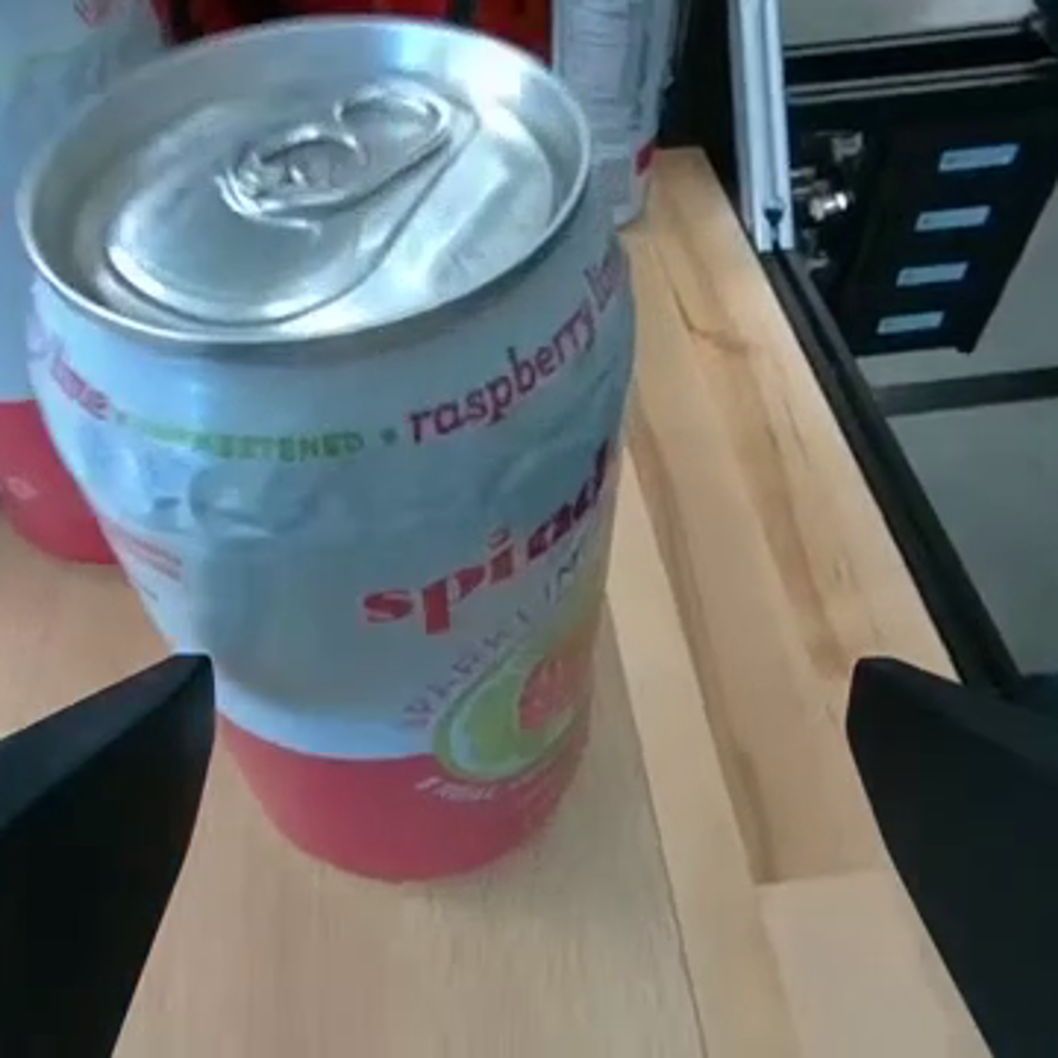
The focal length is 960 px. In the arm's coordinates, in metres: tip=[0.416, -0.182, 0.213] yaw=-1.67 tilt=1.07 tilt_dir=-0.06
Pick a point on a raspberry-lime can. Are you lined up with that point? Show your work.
Raspberry-lime can: pixel (362, 442)
Where the gripper would land if lowered vertically: (542, 922)
Error right in the picture ≈ -0.016 m
Error up in the picture ≈ 0.005 m
Picture right, in the arm's axes = (cos(yaw), sin(yaw)) = (cos(-1.67), sin(-1.67)) = (-0.099, -0.995)
Picture up, in the arm's axes = (-sin(yaw), cos(yaw)) = (0.995, -0.099)
Move = error right × picture right + error up × picture up = -0.016 × (-0.099, -0.995) + 0.005 × (0.995, -0.099) = (0.007, 0.015) m
Goal = tip + move = (0.416, -0.182) + (0.007, 0.015) = (0.423, -0.167) m
Length of the move = √(0.007² + 0.015²) = 0.017 m
Lined up (within 0.02 m)? 0.017 < 0.02, so yes
